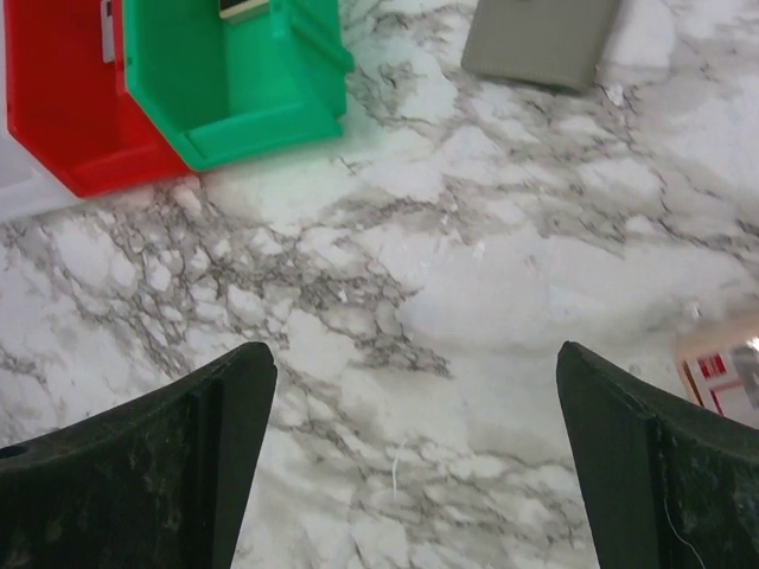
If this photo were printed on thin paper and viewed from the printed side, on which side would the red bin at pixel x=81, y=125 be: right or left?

Left

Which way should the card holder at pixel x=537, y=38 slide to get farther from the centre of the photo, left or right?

Right

